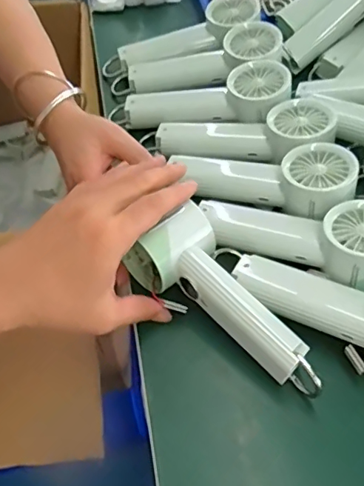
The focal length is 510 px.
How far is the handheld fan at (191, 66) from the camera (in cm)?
56.9
